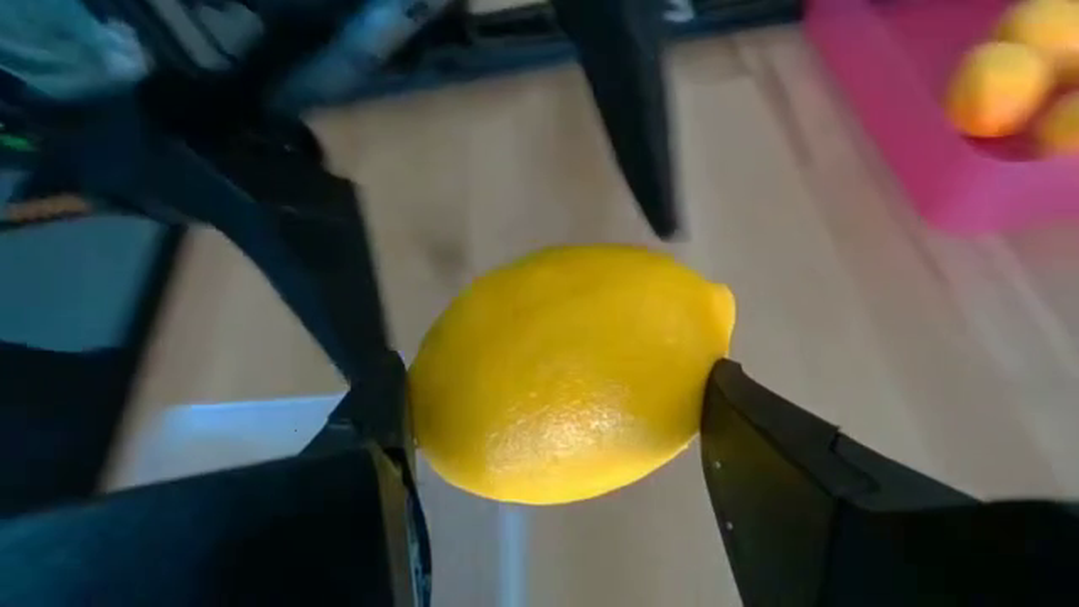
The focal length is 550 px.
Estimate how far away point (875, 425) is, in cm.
28.3
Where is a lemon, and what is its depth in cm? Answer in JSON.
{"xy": [565, 371], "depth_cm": 9.6}
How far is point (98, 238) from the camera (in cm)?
43.7
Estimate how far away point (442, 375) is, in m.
0.103
